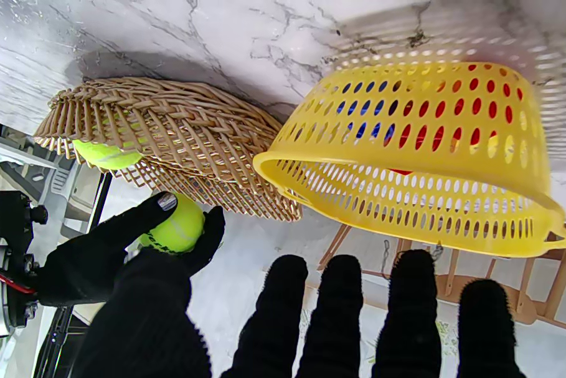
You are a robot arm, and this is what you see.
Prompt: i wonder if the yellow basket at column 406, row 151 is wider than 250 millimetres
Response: Nope.

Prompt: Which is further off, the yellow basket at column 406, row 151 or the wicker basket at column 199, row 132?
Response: The wicker basket.

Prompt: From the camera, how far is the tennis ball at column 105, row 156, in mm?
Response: 337 millimetres.

